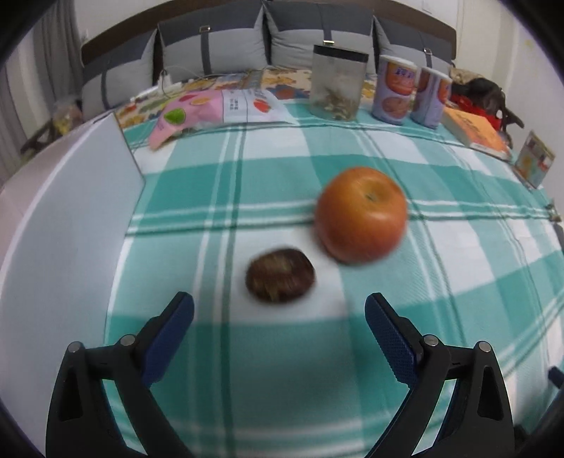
[INFO] direct distance the pink packet at <197, 112>–the red-orange apple at <361, 215> (mm): 263
[INFO] depth to the small dark brown fruit at <280, 274> (mm): 125
[INFO] object width the small dark brown fruit at <280, 274> (mm): 43
